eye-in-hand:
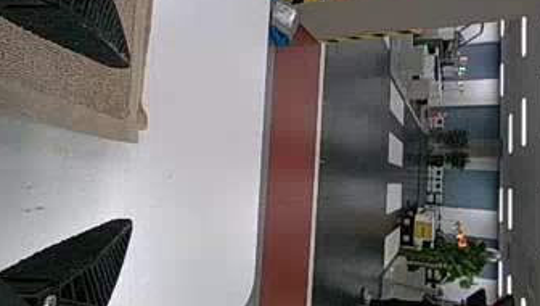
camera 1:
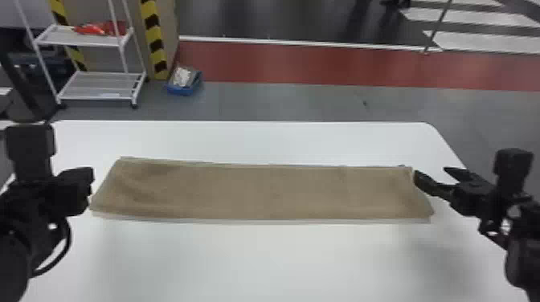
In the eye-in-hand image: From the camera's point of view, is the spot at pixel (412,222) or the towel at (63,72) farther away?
It would be the spot at pixel (412,222).

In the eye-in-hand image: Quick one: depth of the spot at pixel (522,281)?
8.36 m from the camera.

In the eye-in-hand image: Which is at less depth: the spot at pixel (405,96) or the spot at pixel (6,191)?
The spot at pixel (6,191), I think.

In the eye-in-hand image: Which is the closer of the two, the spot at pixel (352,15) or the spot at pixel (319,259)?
It looks like the spot at pixel (352,15) is nearer.

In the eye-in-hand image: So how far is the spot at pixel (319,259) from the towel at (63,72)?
My estimate is 3.11 m.

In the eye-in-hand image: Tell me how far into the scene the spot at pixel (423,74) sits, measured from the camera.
The spot at pixel (423,74) sits about 6.88 m away.

